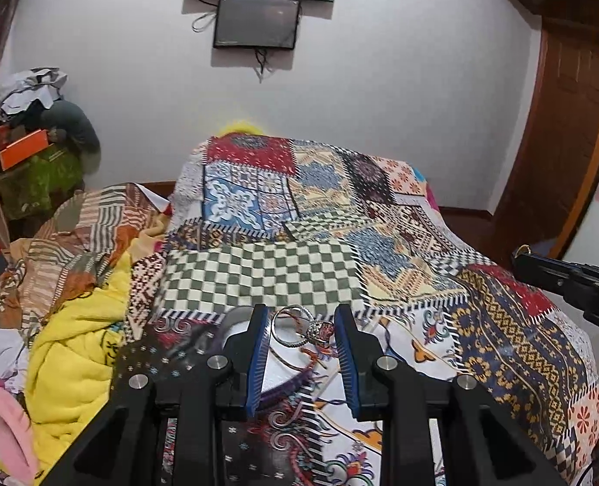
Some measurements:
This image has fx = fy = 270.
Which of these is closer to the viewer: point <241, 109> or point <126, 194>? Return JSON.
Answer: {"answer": "point <126, 194>"}
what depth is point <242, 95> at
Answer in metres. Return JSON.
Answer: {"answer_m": 1.20}
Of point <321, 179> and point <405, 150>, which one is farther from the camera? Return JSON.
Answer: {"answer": "point <405, 150>"}
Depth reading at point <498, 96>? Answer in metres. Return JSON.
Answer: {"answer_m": 1.34}
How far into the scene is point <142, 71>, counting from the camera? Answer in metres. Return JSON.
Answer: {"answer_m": 0.98}
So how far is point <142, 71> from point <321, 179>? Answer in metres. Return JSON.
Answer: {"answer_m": 1.16}
